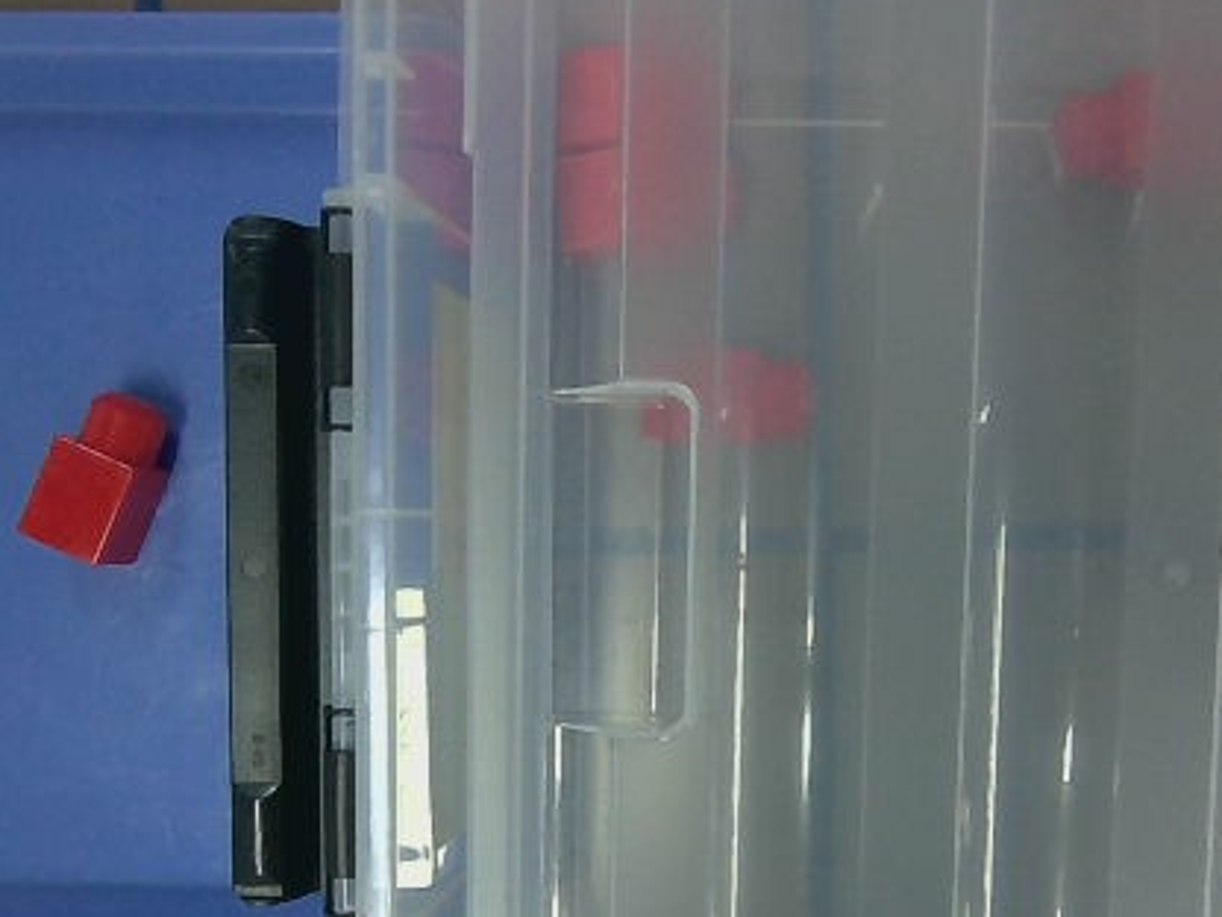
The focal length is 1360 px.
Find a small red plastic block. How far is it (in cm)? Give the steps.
Position in the image: (101, 483)
Edges: (70, 557), (139, 398)
Apparent size = sqrt((139 - 70)**2 + (557 - 398)**2) = 173 px
Physical size ~ 6.0 cm
Depth = focal length * physical size / apparent size = 1360 * 6.0 / 173 = 47.2 cm
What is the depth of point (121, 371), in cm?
49.2
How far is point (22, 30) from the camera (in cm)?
46.1
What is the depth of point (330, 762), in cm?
33.6
